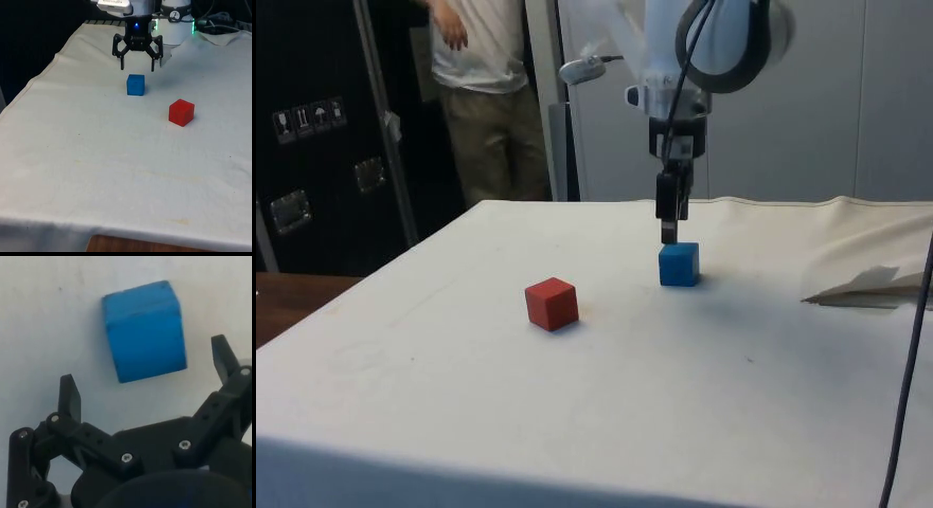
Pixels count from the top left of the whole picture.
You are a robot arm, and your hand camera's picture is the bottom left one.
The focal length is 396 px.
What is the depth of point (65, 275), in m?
0.289
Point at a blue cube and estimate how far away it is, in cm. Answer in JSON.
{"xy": [145, 330], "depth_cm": 26.1}
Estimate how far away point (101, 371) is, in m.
0.337
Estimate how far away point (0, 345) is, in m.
0.320
